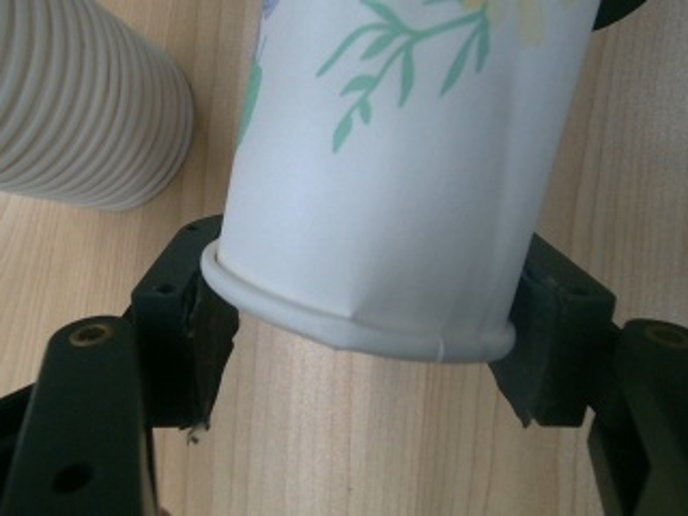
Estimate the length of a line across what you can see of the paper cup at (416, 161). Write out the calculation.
True size: about 4.7 cm
Edges: (243, 119), (542, 192)
Size in the image = sqrt((542 - 243)^2 + (192 - 119)^2) = 308 px
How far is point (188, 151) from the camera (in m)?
0.19
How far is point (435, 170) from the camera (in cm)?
6.2
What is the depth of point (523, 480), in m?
0.15
